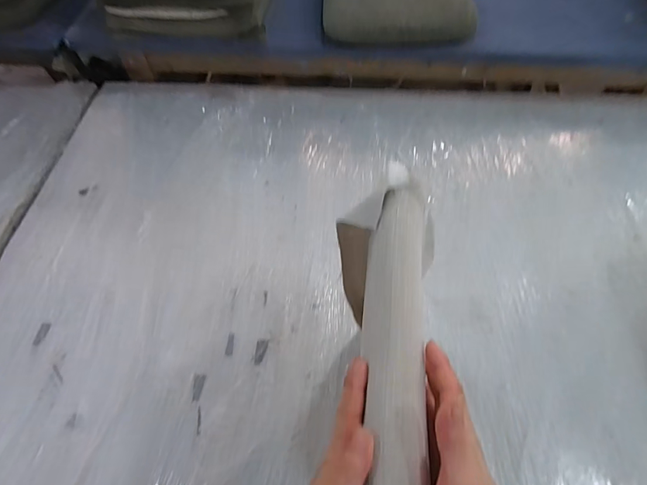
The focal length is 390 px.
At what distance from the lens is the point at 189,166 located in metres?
1.097

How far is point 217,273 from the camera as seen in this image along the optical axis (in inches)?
36.02

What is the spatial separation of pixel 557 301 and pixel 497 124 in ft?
1.880

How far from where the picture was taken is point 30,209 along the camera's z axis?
1.035 m

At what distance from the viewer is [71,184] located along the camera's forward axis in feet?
3.505

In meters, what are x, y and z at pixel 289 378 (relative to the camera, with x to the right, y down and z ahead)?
(-0.066, 0.273, 0.784)

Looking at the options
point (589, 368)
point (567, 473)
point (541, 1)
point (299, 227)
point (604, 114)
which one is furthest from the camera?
point (541, 1)

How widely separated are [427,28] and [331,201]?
58.0 centimetres

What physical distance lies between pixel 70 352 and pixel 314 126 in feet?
2.713

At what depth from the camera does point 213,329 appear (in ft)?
2.763

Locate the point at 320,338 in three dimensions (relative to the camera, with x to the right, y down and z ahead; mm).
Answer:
(-4, 203, 820)

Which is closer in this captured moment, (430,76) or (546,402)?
(546,402)

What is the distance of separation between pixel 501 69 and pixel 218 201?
0.943 meters

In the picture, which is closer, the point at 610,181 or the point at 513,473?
the point at 513,473

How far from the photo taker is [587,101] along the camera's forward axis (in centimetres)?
118.3

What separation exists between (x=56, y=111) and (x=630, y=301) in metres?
1.609

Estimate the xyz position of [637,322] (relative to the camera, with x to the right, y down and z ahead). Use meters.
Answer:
(0.668, 0.170, 0.798)

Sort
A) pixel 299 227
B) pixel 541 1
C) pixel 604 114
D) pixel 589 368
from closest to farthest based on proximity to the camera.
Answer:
pixel 589 368, pixel 299 227, pixel 604 114, pixel 541 1

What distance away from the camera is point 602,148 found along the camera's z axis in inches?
42.49

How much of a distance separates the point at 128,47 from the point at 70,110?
26.1cm

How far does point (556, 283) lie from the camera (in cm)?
85.3

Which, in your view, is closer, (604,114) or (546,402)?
(546,402)

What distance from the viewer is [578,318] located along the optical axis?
0.811 meters
